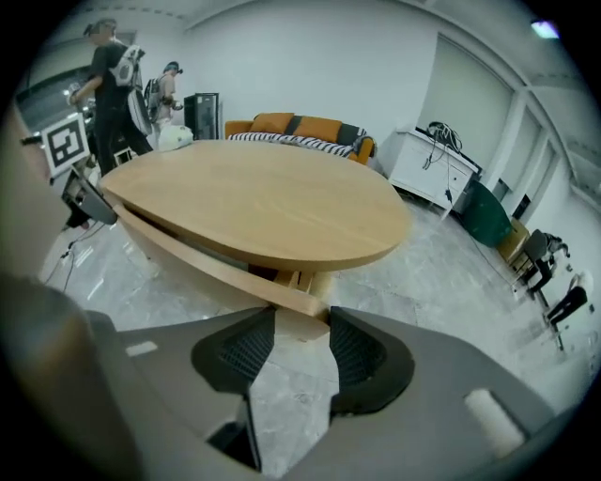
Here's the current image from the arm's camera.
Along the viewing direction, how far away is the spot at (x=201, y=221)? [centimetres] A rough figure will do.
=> Around 12 centimetres
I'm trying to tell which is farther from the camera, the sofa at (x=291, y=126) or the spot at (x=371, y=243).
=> The sofa at (x=291, y=126)
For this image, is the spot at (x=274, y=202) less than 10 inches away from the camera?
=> Yes
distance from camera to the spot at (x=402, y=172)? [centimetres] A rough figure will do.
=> Around 128 centimetres
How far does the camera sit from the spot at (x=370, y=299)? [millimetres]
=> Around 553 millimetres
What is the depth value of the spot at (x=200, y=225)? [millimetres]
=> Around 111 millimetres
